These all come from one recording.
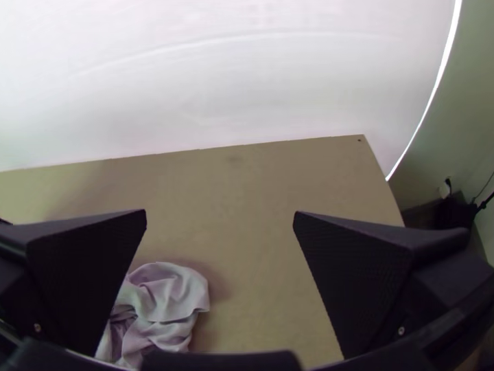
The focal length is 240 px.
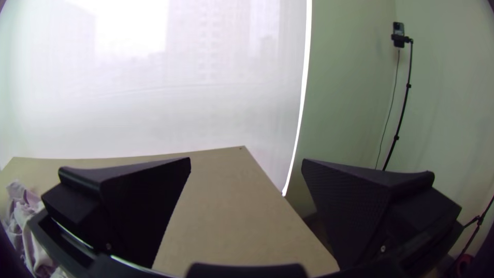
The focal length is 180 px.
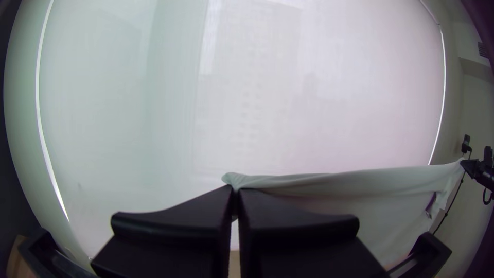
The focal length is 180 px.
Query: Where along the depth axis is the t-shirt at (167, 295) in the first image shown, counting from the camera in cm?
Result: 32.3 centimeters
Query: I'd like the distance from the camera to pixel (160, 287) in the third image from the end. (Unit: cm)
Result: 32.7 centimeters
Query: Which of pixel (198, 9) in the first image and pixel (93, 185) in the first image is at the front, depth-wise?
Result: pixel (198, 9) in the first image
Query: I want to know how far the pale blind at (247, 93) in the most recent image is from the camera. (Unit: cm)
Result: 37.7 centimeters
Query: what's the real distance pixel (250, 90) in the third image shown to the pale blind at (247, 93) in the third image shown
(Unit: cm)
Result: 0.9 centimeters
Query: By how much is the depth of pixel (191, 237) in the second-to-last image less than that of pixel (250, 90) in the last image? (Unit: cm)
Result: 9.1 centimeters
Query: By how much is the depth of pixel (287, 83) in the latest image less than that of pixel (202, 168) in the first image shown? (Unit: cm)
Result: 10.5 centimeters
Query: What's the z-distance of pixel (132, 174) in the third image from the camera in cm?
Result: 42.1 centimeters
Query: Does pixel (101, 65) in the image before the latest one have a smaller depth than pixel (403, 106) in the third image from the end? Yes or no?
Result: yes
